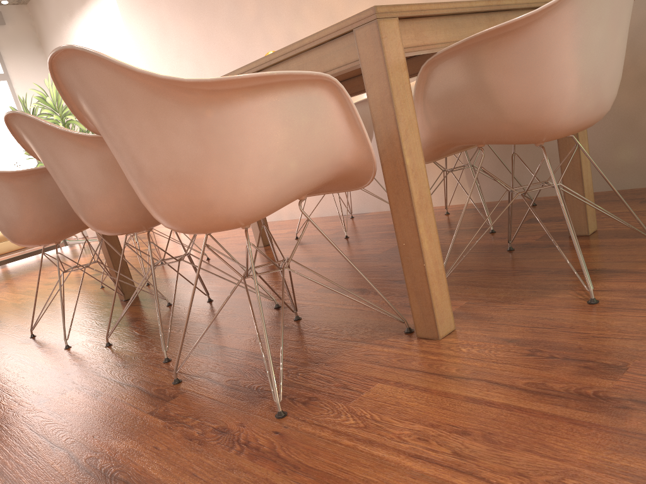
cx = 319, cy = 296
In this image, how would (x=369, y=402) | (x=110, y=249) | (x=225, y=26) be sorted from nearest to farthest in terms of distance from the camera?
1. (x=369, y=402)
2. (x=110, y=249)
3. (x=225, y=26)

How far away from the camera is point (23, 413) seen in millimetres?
1672

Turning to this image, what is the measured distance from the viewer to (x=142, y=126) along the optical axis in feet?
3.81

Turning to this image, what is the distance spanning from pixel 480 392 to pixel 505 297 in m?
0.57

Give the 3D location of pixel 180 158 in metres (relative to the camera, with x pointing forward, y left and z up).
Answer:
(1.17, 0.29, 0.29)

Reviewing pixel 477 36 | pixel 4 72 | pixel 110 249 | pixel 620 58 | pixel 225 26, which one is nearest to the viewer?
pixel 477 36

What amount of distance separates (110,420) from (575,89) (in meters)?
1.46

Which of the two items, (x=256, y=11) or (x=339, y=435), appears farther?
(x=256, y=11)

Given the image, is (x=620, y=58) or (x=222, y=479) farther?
(x=620, y=58)

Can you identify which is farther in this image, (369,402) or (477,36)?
(477,36)

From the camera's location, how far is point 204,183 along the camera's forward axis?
46.9 inches

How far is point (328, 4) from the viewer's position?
3443 mm

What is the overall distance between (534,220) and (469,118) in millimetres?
1097

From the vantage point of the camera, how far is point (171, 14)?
4.62 m

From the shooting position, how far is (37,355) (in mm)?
2294

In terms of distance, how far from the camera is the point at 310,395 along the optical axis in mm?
1322

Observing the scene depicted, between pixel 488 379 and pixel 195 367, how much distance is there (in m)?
0.90

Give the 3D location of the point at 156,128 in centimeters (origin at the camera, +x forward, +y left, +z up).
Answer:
(115, 34, 35)

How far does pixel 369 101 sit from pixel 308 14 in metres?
2.63

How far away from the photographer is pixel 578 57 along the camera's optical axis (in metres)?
1.34

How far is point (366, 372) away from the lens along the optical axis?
53.9 inches

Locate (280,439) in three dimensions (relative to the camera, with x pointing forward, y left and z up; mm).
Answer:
(1155, 80, -298)

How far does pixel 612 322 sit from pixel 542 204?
5.14ft
